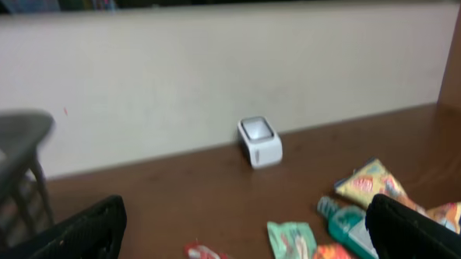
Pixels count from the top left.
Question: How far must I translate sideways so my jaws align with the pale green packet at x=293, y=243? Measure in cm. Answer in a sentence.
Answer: The lateral shift required before the jaws line up with the pale green packet at x=293, y=243 is 7.8 cm to the right.

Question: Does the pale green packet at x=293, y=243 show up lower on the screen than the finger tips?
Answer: Yes.

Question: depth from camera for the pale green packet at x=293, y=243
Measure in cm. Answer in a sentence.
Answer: From the viewpoint of this photo, the pale green packet at x=293, y=243 is 39.7 cm away.

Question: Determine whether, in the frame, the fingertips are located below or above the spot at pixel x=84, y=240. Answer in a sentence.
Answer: In the frame, the fingertips are above the spot at pixel x=84, y=240.

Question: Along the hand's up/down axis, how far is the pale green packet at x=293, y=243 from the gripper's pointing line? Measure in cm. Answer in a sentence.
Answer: Viewed through the wrist-mounted camera, the pale green packet at x=293, y=243 is displaced vertically from the gripper's boresight by 27.8 cm down.

